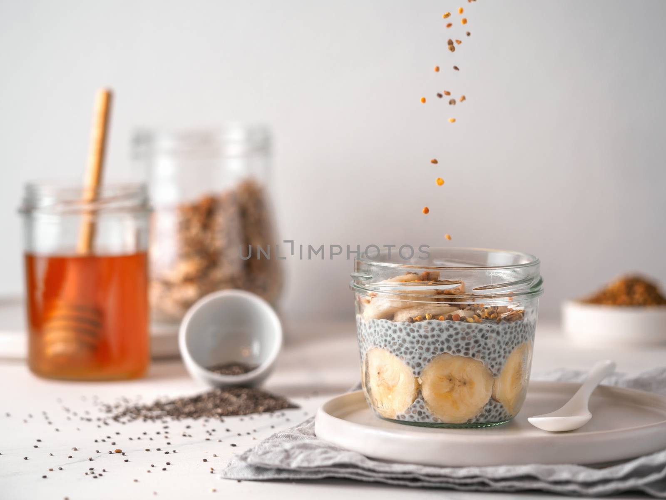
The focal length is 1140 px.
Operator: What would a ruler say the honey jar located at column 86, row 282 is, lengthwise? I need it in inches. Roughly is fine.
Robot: 4 inches
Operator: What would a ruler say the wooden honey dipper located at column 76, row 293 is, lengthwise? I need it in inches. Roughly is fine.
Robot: 6 inches
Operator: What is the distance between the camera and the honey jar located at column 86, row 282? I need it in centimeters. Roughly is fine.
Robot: 65 centimeters
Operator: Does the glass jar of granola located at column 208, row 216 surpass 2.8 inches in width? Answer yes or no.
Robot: yes
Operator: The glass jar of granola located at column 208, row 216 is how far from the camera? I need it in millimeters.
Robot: 724 millimeters
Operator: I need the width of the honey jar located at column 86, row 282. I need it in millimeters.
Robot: 70 millimeters
